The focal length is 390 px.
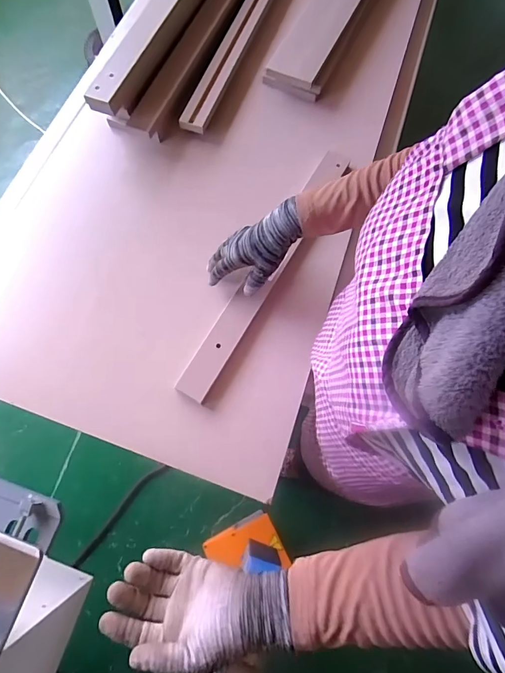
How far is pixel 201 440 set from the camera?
0.58 meters

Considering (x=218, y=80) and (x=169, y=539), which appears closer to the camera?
(x=218, y=80)

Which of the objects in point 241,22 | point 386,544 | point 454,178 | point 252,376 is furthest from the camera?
point 241,22

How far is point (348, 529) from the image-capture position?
3.973 feet

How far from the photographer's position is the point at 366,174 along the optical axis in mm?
488

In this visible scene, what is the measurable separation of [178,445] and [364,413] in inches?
13.49

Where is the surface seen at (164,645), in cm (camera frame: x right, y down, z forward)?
(-8.1, 28.3, 37.2)

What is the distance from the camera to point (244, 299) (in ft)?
2.06

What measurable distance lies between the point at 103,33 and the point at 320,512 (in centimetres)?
190.3

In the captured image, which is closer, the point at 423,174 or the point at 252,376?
the point at 423,174

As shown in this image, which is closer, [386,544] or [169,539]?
[386,544]

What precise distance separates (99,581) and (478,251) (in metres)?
1.39

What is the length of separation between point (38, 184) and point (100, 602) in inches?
47.83

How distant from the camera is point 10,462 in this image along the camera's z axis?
137.9cm

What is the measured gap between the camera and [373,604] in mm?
372

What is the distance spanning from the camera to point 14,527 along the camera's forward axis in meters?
0.76

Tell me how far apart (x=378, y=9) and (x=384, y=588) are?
3.860 ft

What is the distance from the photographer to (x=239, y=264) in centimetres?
57.9

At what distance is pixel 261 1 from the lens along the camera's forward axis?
81.7 cm

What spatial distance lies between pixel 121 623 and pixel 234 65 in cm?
93.4

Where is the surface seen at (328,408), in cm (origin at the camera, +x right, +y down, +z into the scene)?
(10.0, 9.3, 51.6)

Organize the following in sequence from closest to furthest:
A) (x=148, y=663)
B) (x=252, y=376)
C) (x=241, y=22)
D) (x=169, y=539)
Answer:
(x=148, y=663) → (x=252, y=376) → (x=241, y=22) → (x=169, y=539)

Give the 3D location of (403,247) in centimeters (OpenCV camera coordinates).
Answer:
(11.9, -7.1, 30.5)
